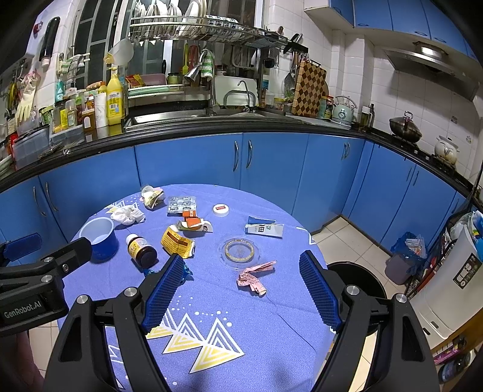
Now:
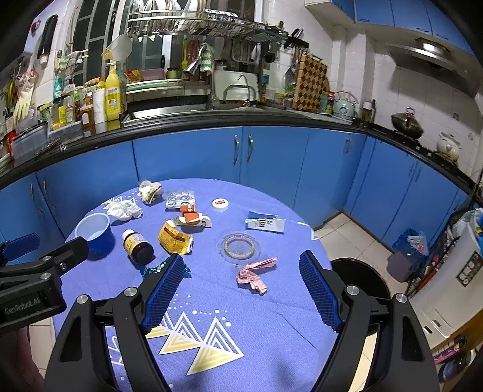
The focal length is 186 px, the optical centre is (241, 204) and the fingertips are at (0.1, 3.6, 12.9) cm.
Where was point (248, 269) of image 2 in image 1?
[248, 272]
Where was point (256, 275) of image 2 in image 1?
[255, 277]
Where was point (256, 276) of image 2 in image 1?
[256, 279]
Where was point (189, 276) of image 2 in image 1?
[191, 279]
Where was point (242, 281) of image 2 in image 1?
[242, 283]
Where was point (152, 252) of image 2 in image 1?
[156, 256]
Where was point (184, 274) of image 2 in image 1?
[187, 277]
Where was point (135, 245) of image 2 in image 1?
[139, 249]
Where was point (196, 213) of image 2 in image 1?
[198, 219]
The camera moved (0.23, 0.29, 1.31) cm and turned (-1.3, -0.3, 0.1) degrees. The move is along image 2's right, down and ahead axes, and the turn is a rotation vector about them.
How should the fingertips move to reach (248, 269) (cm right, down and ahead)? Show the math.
Same point in image 1: (248, 272)
Lens distortion: small
Without the rotation = (248, 272) rotated by (1.3, 0.3, -0.1) degrees = (249, 267)
Shift in y = 267 - 269 = -2 px, too small to triangulate
Depth by eye ~ 30.2 cm
Right of the camera ~ 1.2 cm
Down from the camera ~ 11.0 cm
Offset = (right, down, depth) - fingertips = (1.2, 11.0, 30.2) - (0.1, 3.6, 12.9) = (1.1, 7.4, 17.3) cm
If I closed now, would that point be between the fingertips? no
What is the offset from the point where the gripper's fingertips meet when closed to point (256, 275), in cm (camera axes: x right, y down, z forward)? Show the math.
Same point in image 1: (255, 277)
Lens distortion: small
Without the rotation = (255, 277) rotated by (1.3, 0.3, -0.1) degrees = (256, 272)
Shift in y = 272 - 275 = -3 px, too small to triangulate
Depth by eye ~ 28.0 cm
Right of the camera ~ 2.4 cm
Down from the camera ~ 11.2 cm
Offset = (right, down, depth) - fingertips = (2.4, 11.2, 28.0) - (0.1, 3.6, 12.9) = (2.3, 7.6, 15.1) cm
If I closed now, would that point be between the fingertips? no
